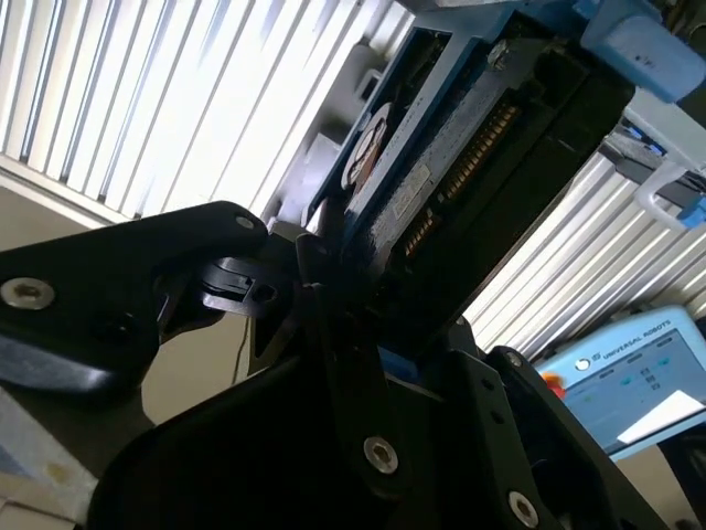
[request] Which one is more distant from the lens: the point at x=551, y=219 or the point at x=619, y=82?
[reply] The point at x=551, y=219.
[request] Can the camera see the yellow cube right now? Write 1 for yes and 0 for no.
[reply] 0
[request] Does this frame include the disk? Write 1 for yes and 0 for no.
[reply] 1
